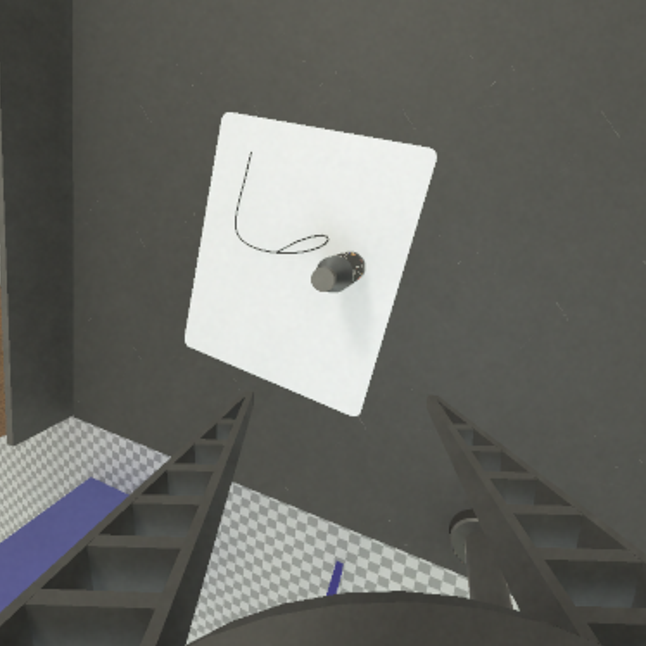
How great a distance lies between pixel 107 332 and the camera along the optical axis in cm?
75.3

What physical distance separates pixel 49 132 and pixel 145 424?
0.638 metres

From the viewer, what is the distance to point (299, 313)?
0.602 meters

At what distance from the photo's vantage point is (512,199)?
462mm

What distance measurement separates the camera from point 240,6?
0.487m

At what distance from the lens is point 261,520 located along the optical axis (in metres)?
1.906

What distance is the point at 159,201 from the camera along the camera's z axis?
24.73 inches

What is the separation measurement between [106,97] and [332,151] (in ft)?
1.578

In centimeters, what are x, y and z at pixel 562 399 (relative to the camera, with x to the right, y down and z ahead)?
(32.9, 9.7, 51.8)

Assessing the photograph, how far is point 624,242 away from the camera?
1.449 feet

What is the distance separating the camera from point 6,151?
0.573 m

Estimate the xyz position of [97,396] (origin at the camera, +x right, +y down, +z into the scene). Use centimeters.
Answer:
(-52.1, 15.6, 81.2)
